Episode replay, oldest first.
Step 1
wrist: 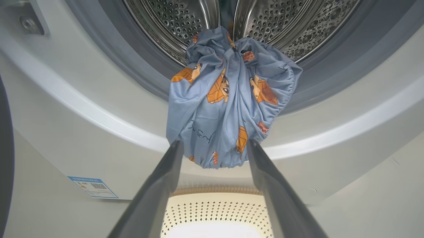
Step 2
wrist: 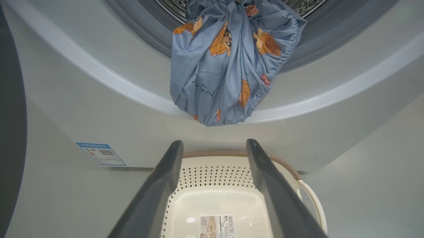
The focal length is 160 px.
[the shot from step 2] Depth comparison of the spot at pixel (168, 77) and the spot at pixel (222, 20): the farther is the spot at pixel (168, 77).
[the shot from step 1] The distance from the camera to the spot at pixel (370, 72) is 181 mm.
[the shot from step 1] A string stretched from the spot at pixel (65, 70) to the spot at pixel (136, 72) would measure 78 mm.
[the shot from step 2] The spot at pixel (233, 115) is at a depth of 220 mm.
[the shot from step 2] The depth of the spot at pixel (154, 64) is 223 mm.
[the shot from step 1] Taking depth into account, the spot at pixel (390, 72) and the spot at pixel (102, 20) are 311 mm apart.
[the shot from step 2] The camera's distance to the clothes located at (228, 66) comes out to 191 mm.
